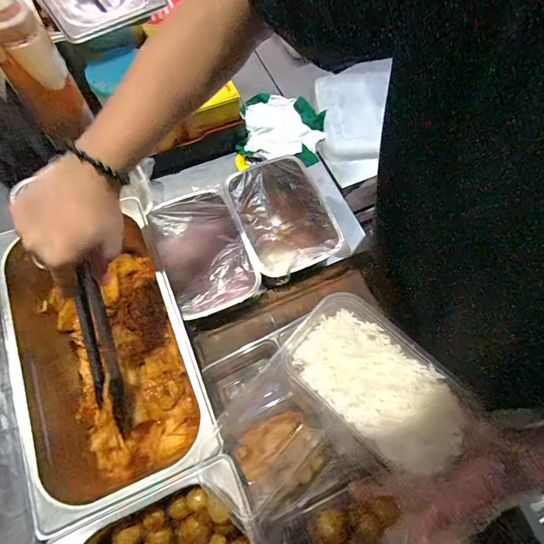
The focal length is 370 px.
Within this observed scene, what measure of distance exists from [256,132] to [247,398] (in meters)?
0.46

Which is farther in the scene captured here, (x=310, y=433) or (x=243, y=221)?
(x=243, y=221)

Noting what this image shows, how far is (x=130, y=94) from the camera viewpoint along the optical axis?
12.12 inches

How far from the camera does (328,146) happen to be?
674 millimetres

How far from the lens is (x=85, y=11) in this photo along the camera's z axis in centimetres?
55.7

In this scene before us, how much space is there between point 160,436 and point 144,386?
6.6 cm

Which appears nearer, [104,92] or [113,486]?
[113,486]

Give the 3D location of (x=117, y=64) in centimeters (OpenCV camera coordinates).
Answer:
(-24.9, -33.4, 59.2)

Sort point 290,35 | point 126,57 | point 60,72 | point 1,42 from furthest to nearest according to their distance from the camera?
point 126,57, point 60,72, point 1,42, point 290,35

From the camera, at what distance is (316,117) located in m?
0.68

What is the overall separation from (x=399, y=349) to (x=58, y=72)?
51.6 cm

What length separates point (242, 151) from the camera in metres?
0.67

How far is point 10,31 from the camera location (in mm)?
391

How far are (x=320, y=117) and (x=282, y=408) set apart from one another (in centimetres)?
50.7

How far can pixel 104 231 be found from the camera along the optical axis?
0.33 m

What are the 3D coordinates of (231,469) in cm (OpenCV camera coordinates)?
(-3.9, 18.9, 35.9)

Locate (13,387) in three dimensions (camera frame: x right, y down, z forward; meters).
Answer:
(-0.259, 0.116, 0.376)

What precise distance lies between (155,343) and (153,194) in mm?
274

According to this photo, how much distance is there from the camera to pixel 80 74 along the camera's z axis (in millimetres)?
575

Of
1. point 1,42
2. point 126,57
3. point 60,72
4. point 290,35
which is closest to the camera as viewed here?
point 290,35

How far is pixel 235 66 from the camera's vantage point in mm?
333

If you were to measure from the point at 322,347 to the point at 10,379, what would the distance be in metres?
0.31
